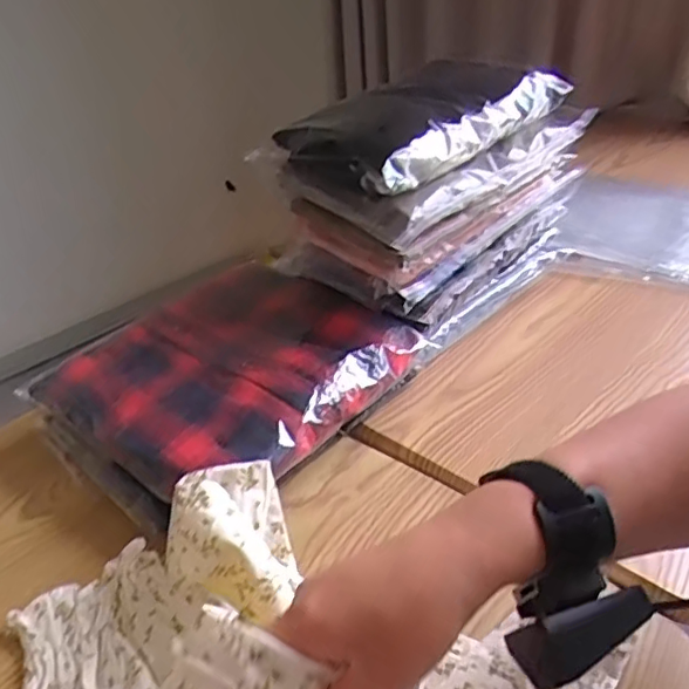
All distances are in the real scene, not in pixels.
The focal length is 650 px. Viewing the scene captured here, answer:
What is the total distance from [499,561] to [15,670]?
32.3 centimetres

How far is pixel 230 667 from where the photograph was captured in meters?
0.288

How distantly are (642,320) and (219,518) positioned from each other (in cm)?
55.7

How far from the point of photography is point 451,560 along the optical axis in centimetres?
28.7

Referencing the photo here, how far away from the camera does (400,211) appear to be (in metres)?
0.563

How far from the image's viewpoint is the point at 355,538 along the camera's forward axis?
1.589 feet

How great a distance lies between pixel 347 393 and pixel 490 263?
0.779 feet

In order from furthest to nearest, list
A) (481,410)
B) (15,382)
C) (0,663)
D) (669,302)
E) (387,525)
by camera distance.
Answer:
(15,382) > (669,302) > (481,410) > (387,525) > (0,663)

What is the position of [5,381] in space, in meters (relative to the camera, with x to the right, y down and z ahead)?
(-1.132, 0.123, 2.175)

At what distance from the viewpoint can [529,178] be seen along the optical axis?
68.8cm

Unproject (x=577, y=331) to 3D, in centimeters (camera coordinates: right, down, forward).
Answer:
(25.3, -1.5, 71.0)

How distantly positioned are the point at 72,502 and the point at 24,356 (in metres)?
1.856

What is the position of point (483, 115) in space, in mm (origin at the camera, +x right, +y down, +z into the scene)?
(128, -211, 602)

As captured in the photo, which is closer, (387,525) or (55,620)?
(55,620)

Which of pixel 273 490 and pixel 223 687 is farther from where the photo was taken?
pixel 273 490

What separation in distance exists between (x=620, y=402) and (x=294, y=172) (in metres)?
0.371

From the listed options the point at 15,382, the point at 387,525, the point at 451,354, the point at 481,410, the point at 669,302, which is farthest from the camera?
the point at 15,382

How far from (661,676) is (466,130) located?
0.445 m

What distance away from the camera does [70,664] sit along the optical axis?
1.314 ft

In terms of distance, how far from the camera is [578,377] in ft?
2.039

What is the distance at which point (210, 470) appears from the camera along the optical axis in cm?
45.1

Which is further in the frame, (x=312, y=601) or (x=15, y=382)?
(x=15, y=382)

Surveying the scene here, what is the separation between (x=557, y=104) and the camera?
2.231ft
